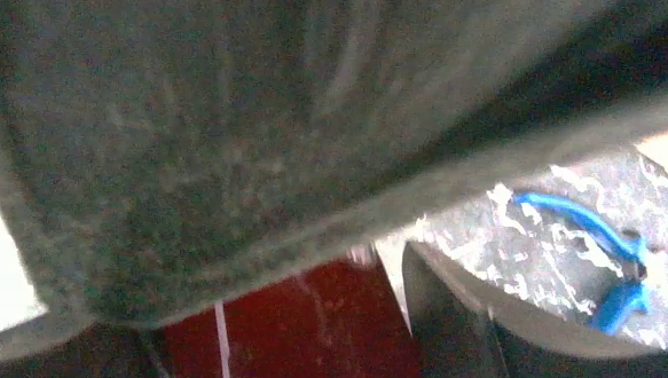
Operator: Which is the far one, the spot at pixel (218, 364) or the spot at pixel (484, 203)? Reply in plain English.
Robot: Measured from the camera, the farther of the spot at pixel (218, 364) and the spot at pixel (484, 203) is the spot at pixel (484, 203).
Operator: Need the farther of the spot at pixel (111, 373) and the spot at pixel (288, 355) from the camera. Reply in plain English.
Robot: Between the spot at pixel (111, 373) and the spot at pixel (288, 355), the one lying at greater depth is the spot at pixel (288, 355).
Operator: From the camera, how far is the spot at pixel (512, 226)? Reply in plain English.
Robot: From the viewpoint of this photo, the spot at pixel (512, 226) is 32.6 centimetres away.
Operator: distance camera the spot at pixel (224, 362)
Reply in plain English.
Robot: The distance from the camera to the spot at pixel (224, 362) comes out to 10.6 centimetres.
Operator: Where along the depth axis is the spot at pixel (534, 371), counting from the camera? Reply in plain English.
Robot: Measured from the camera, the spot at pixel (534, 371) is 5.3 centimetres away.
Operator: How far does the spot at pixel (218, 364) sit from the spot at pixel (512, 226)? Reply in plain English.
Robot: Measured in 3D, the distance from the spot at pixel (512, 226) to the spot at pixel (218, 364) is 26.1 centimetres.
